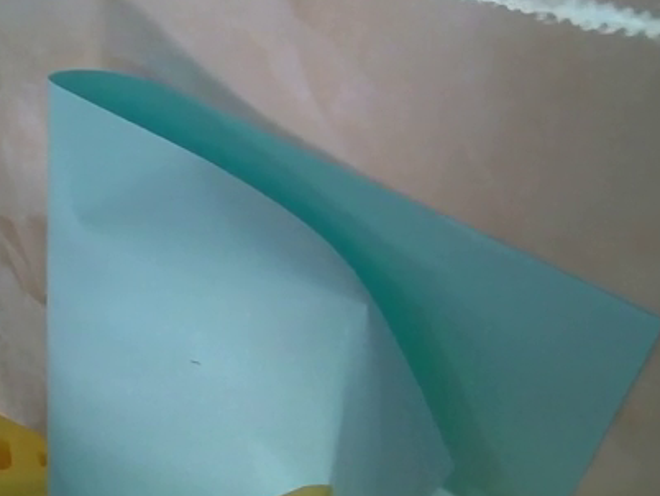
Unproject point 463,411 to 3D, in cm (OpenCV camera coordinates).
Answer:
(1.9, 2.3, 9.0)

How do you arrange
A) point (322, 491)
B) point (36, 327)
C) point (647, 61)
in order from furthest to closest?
point (36, 327), point (322, 491), point (647, 61)

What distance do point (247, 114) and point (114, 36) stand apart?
0.032 meters

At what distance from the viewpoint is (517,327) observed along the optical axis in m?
0.081

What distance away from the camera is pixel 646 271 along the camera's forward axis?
0.069 m

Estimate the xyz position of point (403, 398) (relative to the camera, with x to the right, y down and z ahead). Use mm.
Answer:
(10, 20, 87)

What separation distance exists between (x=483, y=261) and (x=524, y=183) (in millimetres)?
12

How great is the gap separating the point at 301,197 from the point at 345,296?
0.017m

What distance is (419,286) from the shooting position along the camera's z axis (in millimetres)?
88

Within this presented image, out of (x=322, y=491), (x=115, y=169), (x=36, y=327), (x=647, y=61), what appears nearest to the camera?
(x=647, y=61)

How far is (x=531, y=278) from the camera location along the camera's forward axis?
7.8cm

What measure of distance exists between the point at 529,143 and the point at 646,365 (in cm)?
2.8

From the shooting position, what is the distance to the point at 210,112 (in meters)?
0.103

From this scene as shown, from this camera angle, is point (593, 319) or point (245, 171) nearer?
point (593, 319)

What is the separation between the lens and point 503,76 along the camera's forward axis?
0.237 ft

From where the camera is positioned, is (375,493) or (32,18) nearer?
(375,493)

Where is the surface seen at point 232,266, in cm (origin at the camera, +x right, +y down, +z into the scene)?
(-1.5, 0.3, 9.9)

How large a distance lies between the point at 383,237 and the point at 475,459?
3.5 cm

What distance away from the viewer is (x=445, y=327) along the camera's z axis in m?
0.087

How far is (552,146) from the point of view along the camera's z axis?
71mm

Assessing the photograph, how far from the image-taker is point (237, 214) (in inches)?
3.79

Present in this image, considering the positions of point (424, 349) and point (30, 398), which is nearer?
point (424, 349)
